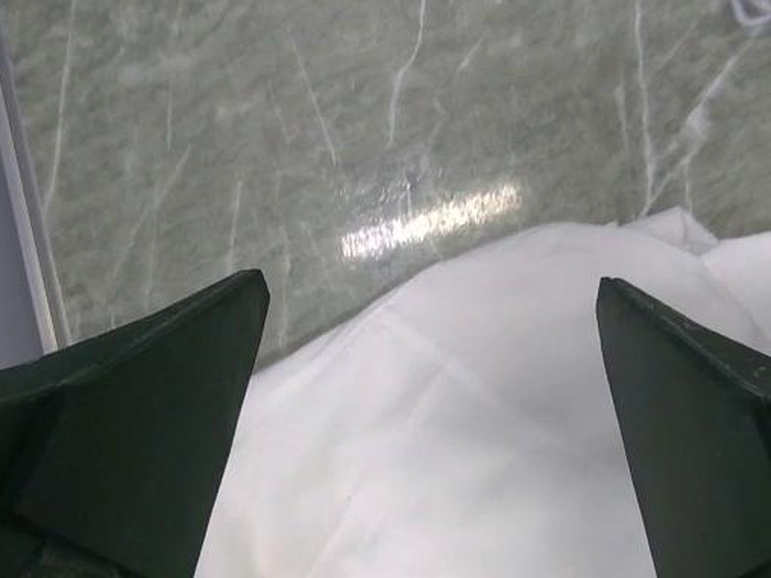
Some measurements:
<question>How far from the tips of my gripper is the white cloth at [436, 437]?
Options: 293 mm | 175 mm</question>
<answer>175 mm</answer>
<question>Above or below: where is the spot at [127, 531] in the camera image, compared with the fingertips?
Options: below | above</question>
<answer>below</answer>
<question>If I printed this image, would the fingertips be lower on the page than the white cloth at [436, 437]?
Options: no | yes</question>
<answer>no</answer>
